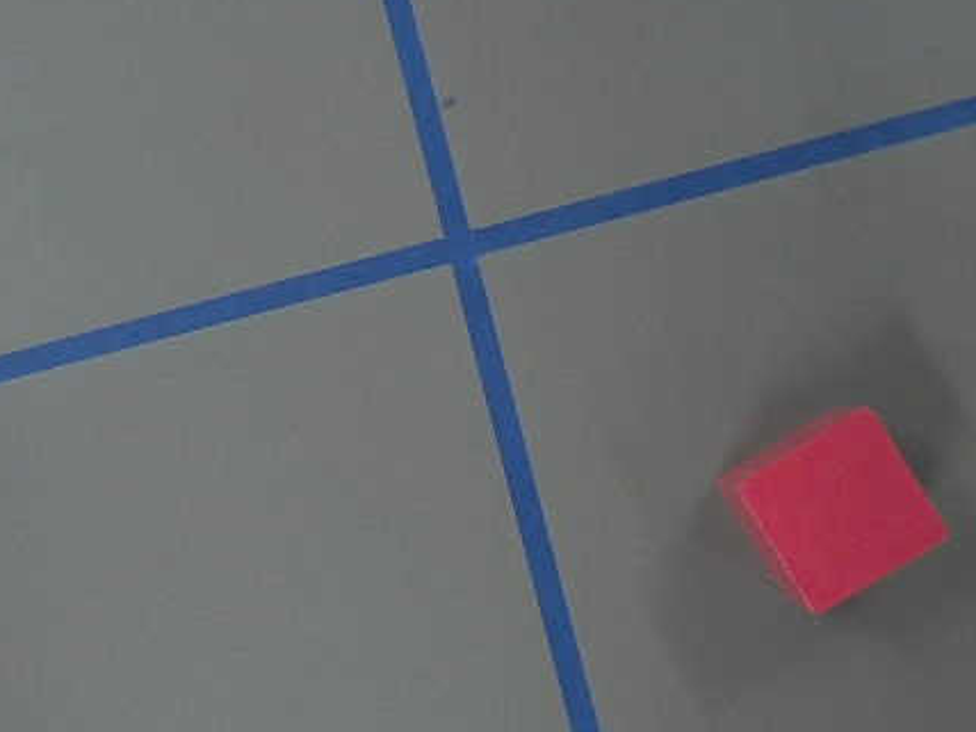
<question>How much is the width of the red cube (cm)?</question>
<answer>5.4</answer>
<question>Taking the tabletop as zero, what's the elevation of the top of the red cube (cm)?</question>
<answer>4.9</answer>
